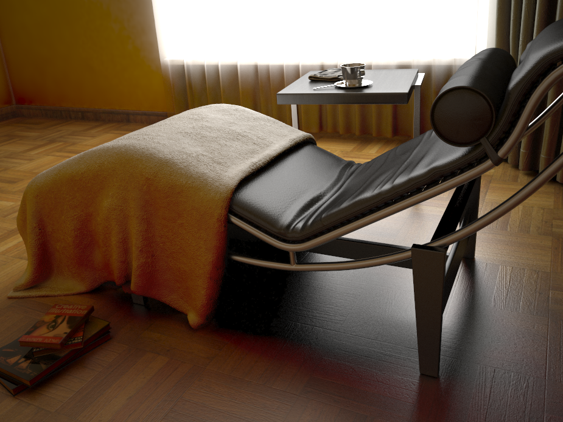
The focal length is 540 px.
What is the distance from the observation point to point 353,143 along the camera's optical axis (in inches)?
123

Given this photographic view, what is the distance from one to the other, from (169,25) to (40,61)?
1.41m

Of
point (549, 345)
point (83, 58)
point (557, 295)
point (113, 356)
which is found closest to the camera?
point (549, 345)

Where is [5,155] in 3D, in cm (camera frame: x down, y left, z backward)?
(-36, 176, -344)

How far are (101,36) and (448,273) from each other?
3302 millimetres

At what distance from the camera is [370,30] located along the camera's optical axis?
9.52ft

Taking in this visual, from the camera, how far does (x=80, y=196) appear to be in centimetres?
165

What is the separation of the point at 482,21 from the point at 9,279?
238 cm

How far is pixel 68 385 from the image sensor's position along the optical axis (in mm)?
1400

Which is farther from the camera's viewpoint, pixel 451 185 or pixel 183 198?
pixel 183 198

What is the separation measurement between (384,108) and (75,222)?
6.26ft

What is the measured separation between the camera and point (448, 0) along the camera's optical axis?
2.66 meters

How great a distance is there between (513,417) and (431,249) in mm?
398

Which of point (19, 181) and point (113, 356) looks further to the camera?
point (19, 181)

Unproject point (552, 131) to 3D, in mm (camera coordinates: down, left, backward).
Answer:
(-346, -1171, -2291)

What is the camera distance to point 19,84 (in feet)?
14.5

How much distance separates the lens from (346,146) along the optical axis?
10.1 ft

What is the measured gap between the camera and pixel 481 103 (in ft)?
3.46

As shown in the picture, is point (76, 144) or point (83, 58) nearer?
point (76, 144)

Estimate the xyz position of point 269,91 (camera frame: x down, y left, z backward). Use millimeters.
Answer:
(-750, 76, -3330)

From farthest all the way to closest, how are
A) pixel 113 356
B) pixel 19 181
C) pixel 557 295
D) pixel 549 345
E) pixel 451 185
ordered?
1. pixel 19 181
2. pixel 557 295
3. pixel 113 356
4. pixel 549 345
5. pixel 451 185

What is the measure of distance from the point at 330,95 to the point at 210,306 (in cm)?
92

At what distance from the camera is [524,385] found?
1275 mm
